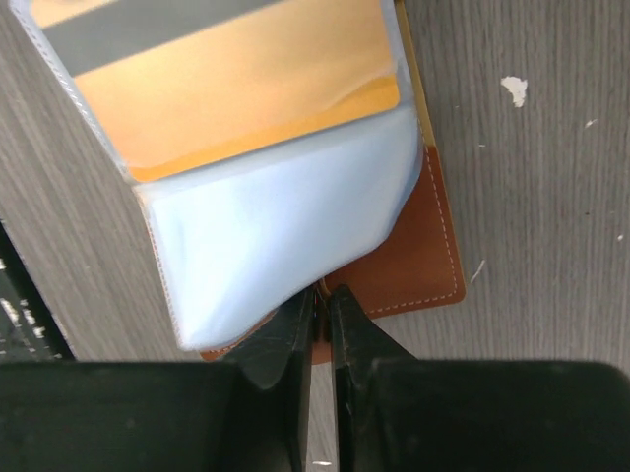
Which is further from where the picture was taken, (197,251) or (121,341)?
(121,341)

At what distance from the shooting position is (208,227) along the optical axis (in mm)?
126

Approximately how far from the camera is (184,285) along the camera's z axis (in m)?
0.132

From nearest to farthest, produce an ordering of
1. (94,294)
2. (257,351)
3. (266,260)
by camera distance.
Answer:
(257,351), (266,260), (94,294)

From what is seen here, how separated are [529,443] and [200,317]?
11.4 cm

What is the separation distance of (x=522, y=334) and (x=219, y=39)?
15.2 centimetres

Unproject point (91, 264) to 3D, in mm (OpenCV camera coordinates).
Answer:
(-89, 11, 170)

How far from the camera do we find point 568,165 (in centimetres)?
13.9

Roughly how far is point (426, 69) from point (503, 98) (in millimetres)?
26

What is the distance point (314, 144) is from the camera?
0.119 meters

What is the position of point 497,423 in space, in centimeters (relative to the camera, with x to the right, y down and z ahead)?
(1.3, 1.4, 3.1)

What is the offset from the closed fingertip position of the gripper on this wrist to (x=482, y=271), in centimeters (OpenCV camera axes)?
(6.1, -0.6, 0.8)

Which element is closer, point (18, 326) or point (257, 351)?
point (257, 351)

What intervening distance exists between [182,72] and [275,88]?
2.5 cm

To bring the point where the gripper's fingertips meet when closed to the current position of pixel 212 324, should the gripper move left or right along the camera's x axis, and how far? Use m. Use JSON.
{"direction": "left", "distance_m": 0.033}

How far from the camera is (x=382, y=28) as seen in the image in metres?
0.110

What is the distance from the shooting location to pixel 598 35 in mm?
123

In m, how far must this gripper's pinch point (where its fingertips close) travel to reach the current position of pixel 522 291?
0.078

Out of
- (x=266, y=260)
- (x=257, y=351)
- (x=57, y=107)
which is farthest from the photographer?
(x=57, y=107)

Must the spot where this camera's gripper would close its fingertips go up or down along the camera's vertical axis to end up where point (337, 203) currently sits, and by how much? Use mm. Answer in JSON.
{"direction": "up", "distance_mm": 29}

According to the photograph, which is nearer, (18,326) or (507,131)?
(507,131)

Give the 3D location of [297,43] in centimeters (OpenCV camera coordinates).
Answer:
(-0.4, -5.0, 11.0)

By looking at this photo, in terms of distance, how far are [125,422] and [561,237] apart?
157mm

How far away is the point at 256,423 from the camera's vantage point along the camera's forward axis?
0.154 feet

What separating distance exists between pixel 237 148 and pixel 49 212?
90 millimetres

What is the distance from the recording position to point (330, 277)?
0.148 meters

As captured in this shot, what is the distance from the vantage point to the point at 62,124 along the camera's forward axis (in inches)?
5.83
